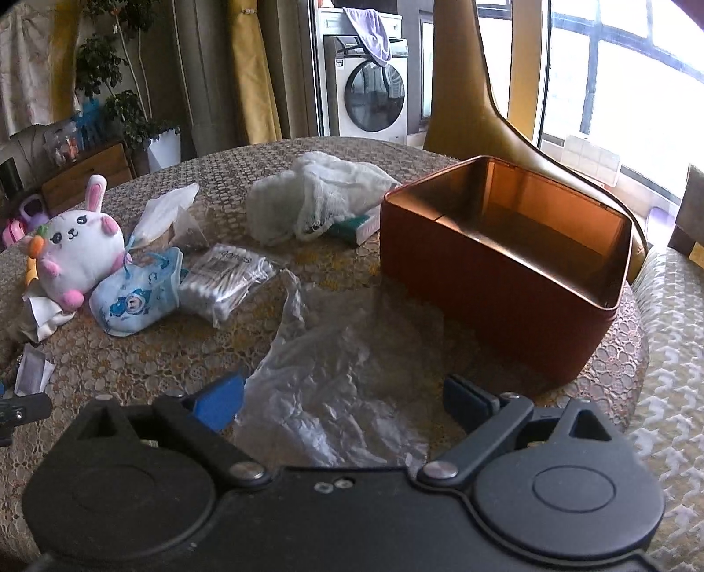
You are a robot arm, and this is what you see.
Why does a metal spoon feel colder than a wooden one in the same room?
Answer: Metal conducts heat away from your hand faster than wood does, even though both are at the same temperature.
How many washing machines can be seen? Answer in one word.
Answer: One
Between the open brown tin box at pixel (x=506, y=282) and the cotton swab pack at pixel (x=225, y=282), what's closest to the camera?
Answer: The open brown tin box.
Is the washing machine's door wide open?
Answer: No, it's shut.
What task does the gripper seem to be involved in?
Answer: It seems to be tidying up the items on the table, perhaps by putting them into the open box.
